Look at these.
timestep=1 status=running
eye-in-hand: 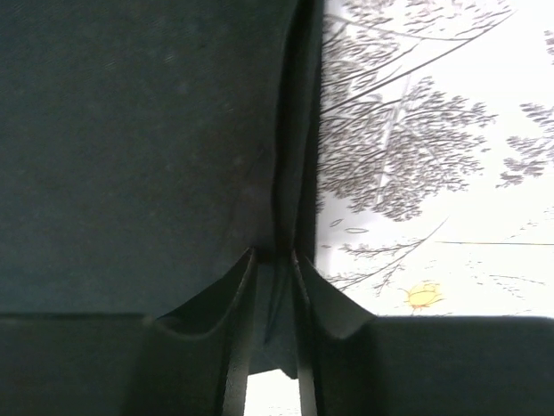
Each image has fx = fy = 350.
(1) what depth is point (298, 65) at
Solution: 114 mm.
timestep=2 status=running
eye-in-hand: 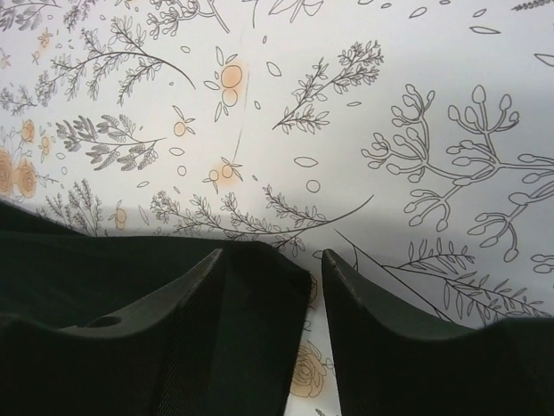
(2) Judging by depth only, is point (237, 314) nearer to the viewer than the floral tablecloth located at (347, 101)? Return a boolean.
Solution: False
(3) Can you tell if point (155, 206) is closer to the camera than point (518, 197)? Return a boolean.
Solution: False
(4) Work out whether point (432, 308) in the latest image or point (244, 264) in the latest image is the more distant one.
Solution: Point (244, 264) in the latest image.
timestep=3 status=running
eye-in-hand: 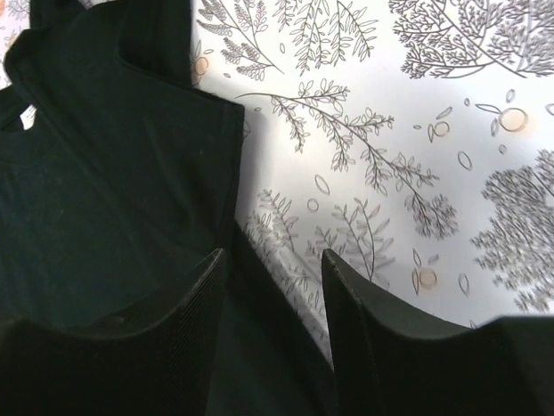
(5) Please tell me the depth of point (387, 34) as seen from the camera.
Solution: 158 mm.
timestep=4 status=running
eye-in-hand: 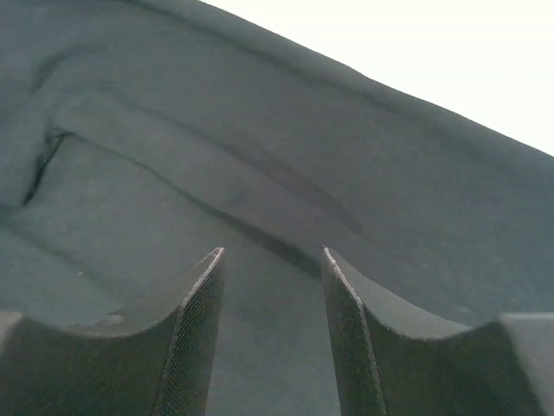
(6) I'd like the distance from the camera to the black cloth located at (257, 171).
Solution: 248 mm.
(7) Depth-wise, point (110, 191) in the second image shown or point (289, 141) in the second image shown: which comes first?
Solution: Point (289, 141) in the second image shown.
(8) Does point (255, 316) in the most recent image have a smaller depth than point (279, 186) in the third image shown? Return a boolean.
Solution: False
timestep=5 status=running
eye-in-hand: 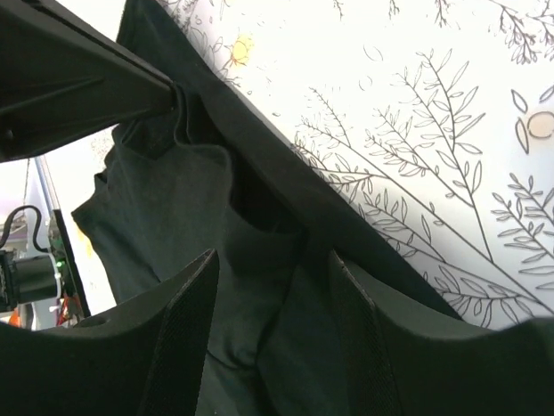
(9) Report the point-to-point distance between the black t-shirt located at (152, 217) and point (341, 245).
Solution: 150 mm.
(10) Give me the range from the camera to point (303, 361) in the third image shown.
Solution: 172 mm.
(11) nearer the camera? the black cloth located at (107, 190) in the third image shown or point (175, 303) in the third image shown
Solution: Point (175, 303) in the third image shown.
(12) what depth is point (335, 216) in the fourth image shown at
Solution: 242 mm.
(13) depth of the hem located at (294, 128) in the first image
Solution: 126 mm.
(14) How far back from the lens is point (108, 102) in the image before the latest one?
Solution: 259 mm.
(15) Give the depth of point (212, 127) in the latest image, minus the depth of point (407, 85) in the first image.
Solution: 75 mm.
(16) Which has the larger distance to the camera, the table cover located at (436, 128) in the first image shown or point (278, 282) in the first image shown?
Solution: Point (278, 282) in the first image shown.
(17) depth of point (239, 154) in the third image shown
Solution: 179 mm.
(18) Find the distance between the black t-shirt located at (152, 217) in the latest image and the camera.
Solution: 240 mm.
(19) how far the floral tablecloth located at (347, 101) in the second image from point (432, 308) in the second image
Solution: 88 mm.
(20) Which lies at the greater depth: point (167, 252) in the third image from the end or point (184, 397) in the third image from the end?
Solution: Point (167, 252) in the third image from the end.
